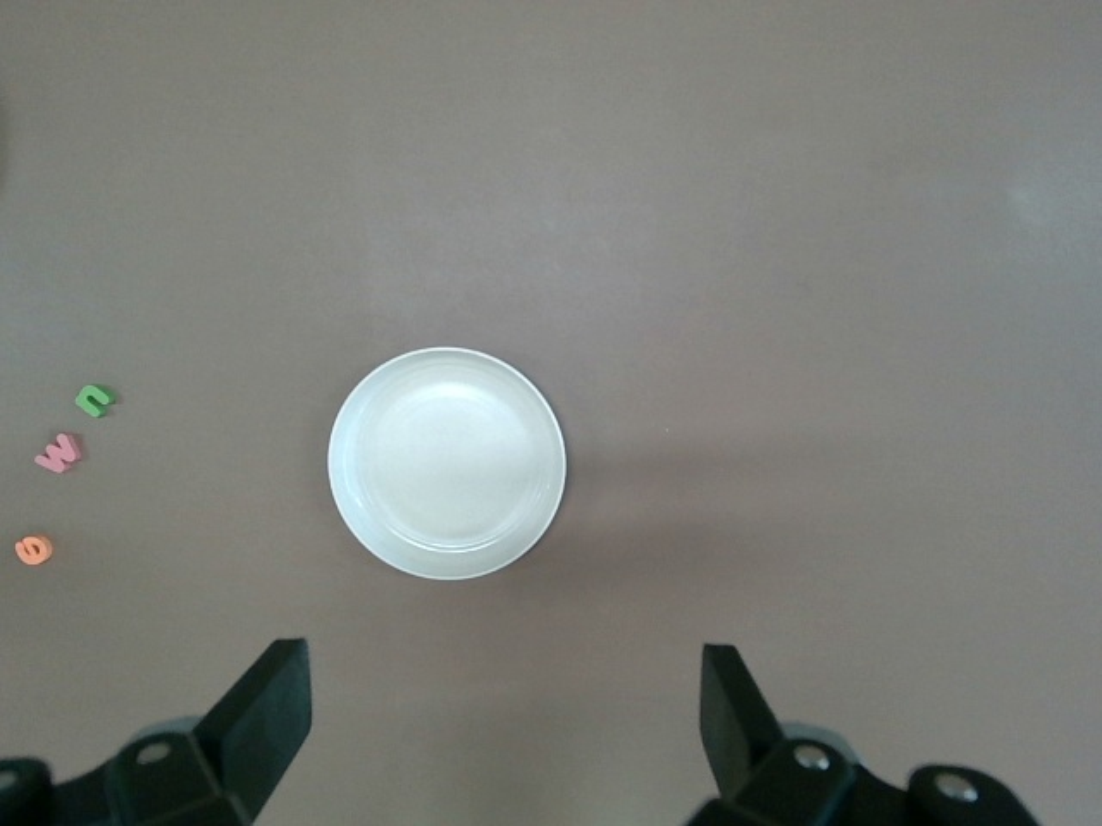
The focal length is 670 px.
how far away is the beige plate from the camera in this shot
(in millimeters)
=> 581
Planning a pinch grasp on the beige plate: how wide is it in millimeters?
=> 202
